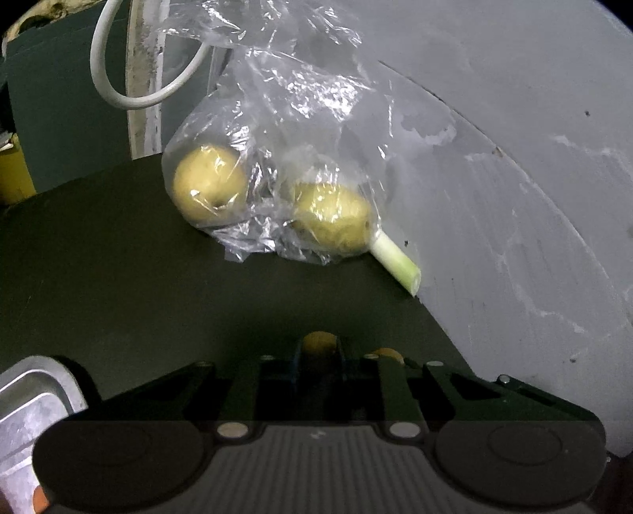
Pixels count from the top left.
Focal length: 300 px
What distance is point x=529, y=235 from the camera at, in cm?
around 16cm
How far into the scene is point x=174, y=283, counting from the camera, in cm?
around 19cm
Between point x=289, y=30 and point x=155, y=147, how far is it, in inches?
around 18in
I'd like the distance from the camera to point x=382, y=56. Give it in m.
around 0.18m
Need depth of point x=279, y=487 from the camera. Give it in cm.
around 4cm
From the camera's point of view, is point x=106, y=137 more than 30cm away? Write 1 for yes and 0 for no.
1
